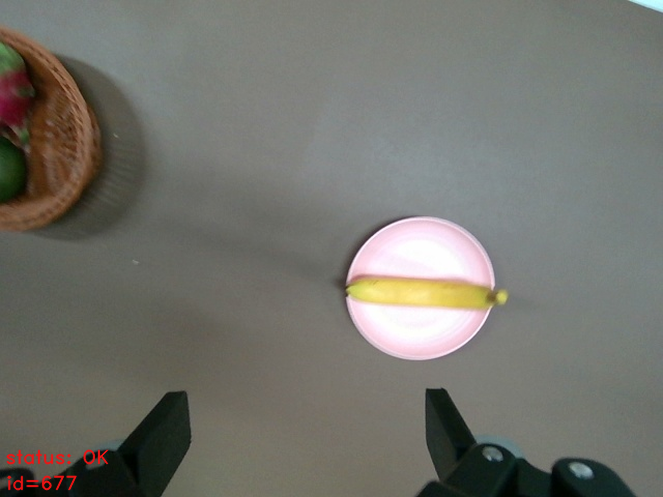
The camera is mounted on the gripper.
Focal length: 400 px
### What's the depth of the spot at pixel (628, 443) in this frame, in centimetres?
About 58.9 centimetres.

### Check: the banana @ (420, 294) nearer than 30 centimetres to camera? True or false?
False

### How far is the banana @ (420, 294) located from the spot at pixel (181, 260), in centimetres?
The distance is about 34.1 centimetres.

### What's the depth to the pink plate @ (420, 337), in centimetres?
57.4 centimetres from the camera.

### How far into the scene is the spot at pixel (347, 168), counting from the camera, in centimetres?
Its depth is about 54.7 centimetres.

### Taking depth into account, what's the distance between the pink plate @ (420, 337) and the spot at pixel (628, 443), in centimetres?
35.3 centimetres or so.

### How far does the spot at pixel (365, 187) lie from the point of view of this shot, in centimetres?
Maybe 55.0 centimetres.

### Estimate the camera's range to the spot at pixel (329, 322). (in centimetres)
I'd say 58.5 centimetres.

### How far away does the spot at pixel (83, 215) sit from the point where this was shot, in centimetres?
Its depth is about 57.7 centimetres.

